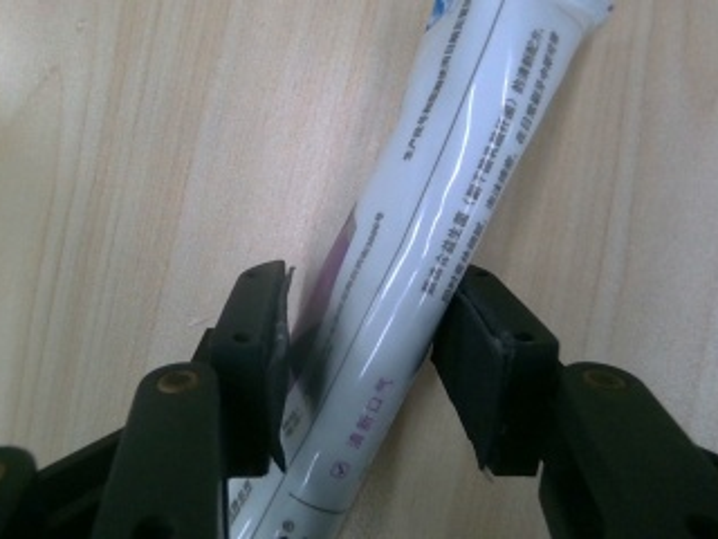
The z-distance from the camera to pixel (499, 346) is 7.3 centimeters.
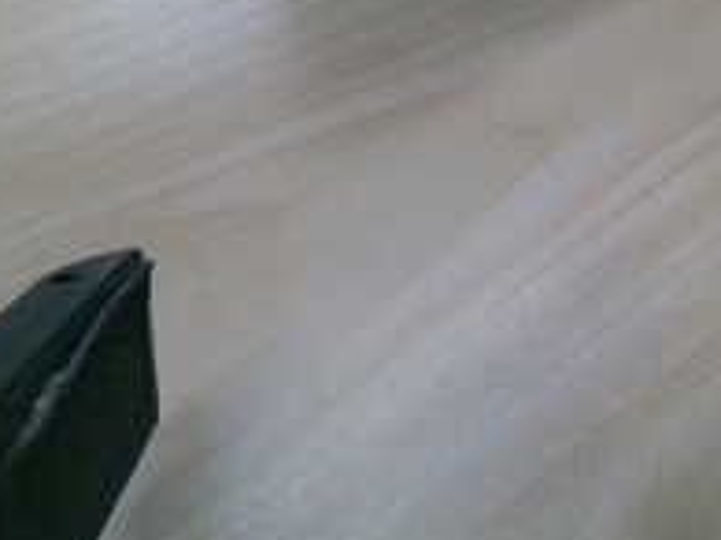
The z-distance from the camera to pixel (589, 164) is 14.8 centimeters.
